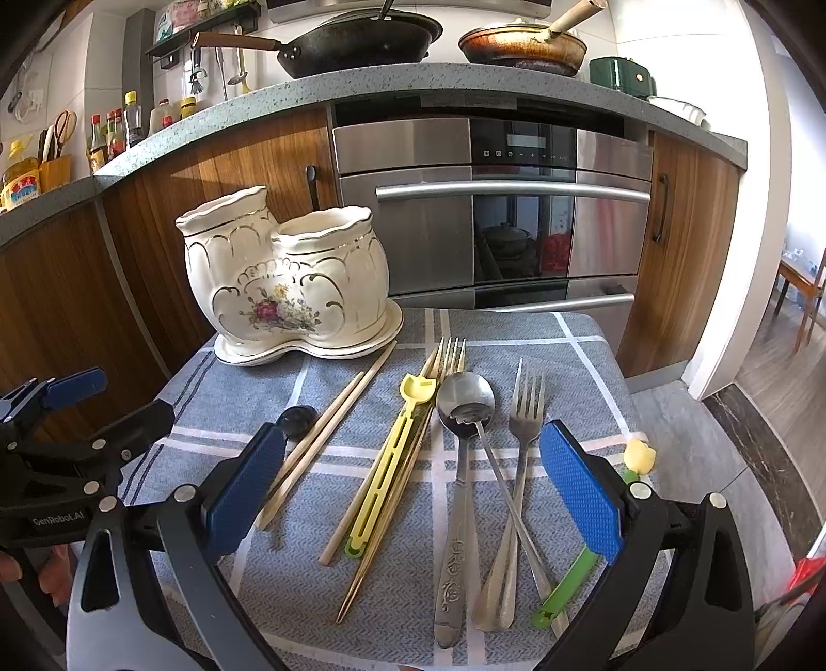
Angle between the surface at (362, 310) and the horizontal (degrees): 78
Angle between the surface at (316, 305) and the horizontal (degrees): 88
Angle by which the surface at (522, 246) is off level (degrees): 90
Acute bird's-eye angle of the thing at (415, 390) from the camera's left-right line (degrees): 73
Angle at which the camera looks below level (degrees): 35
